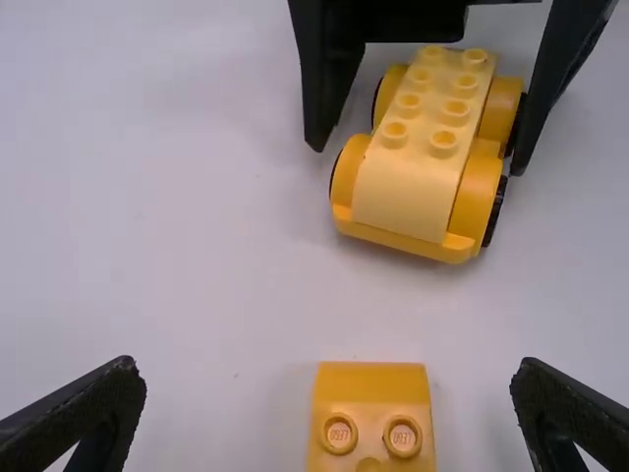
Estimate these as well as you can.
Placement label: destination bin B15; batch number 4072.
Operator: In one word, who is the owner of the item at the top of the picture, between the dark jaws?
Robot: Unknown.
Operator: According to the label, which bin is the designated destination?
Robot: Bin B15.
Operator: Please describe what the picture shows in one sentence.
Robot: A toy vehicle made of yellow and orange building bricks sits between dark jaws on a pale surface, with a separate orange-yellow brick nearer the camera and dark gripper fingers at the lower corners.
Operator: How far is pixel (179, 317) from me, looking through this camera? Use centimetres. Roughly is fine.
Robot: 15
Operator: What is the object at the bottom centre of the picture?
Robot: It is an orange-yellow toy building brick with round studs.
